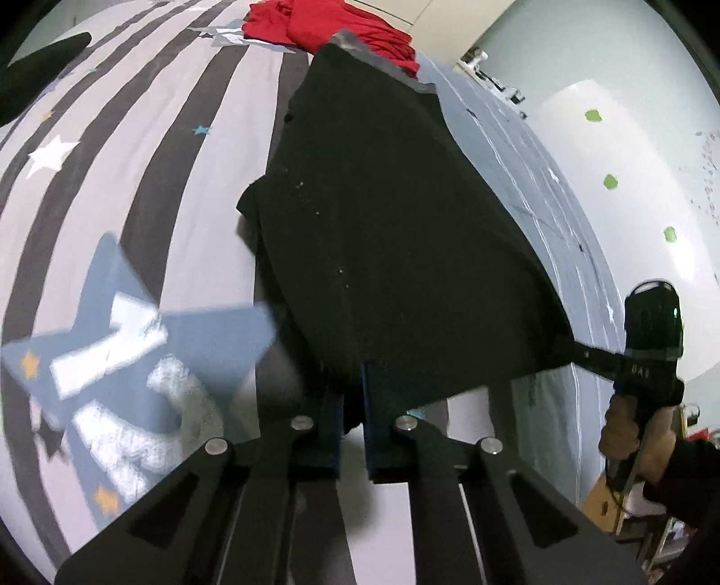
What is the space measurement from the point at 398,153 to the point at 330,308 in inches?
6.50

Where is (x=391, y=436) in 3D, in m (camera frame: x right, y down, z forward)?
(0.012, 0.042, 0.075)

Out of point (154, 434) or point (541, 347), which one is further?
point (541, 347)

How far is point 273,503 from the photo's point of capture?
0.046m

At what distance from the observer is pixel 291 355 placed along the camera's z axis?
14.3cm

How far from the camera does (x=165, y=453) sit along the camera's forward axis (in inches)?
3.84

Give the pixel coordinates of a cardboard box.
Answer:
(603, 500)

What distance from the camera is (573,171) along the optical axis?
826mm

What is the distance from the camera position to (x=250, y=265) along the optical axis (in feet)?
0.516

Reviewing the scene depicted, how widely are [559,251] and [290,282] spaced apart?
1.792 feet

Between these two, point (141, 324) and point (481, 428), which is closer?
point (141, 324)

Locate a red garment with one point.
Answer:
(323, 27)

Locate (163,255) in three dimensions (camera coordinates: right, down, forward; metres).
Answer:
(-0.112, -0.023, 0.134)

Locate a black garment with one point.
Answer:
[382, 234]

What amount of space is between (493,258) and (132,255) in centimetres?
26.4

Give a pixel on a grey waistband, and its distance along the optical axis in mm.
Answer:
[381,62], 303 mm

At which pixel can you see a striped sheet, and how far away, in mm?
(149, 149), 150 mm

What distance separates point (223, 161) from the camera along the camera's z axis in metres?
0.175

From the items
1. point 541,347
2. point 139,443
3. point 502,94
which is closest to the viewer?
point 139,443

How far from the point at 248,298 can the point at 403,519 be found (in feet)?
0.575

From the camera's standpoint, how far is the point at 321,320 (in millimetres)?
136

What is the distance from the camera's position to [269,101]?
22.3 centimetres
